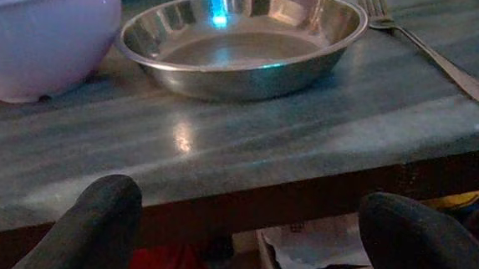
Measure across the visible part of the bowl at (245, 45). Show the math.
True size ≈ 13.5 cm
Edges: (116, 45), (349, 45)
Size in the image = 349 - 116 = 233 px
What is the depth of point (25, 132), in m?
0.189
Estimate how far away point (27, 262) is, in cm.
6.1
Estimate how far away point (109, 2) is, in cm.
20.4
